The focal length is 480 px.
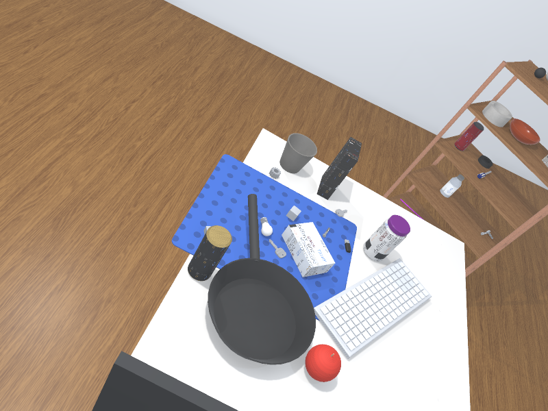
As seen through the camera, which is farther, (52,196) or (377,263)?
(52,196)

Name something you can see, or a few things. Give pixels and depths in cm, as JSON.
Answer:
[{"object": "keyboard", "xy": [371, 306], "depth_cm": 114.2}, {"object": "cup", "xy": [294, 158], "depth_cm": 131.8}, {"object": "box", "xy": [340, 168], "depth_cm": 127.9}]

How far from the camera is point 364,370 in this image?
1.038 m

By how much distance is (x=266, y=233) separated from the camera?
3.769 ft

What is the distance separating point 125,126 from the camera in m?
2.260

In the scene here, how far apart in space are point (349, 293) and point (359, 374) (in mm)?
190

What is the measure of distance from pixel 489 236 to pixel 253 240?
150.8 cm

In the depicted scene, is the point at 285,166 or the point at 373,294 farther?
the point at 285,166

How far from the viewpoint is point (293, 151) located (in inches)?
51.31

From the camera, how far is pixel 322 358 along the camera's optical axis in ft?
3.071

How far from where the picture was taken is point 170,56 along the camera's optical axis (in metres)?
2.783

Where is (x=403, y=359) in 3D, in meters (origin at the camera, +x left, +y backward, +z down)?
(-0.301, -1.104, 0.358)

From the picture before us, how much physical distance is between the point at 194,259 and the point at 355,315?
40.1 cm

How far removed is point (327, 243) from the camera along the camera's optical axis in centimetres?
124.2

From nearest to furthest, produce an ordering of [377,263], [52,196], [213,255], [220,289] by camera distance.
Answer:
[213,255] → [220,289] → [377,263] → [52,196]

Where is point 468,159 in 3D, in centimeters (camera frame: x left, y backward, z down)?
(-85.7, -210.4, -20.4)

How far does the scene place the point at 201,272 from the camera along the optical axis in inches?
38.60

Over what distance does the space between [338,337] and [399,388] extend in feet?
0.576
